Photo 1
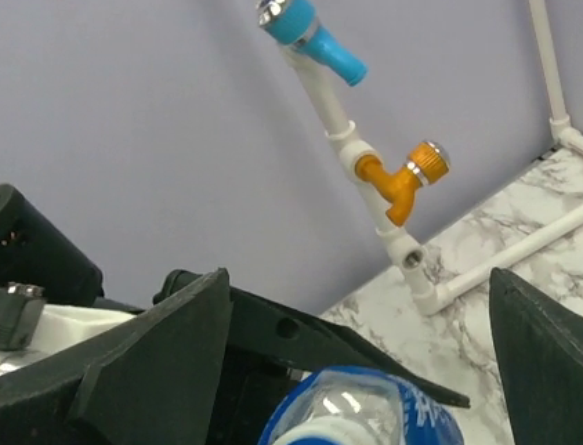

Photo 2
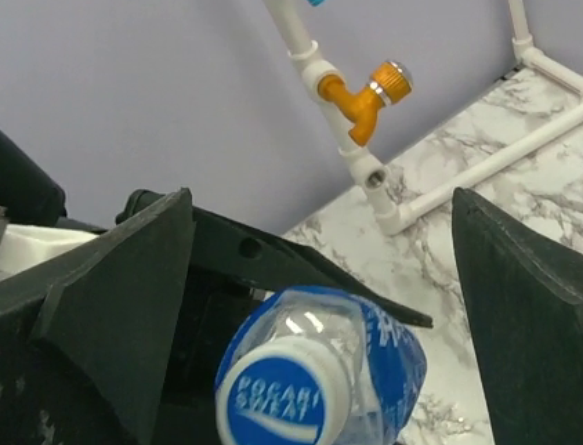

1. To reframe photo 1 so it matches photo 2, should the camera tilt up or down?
down
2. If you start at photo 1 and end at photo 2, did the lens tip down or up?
down
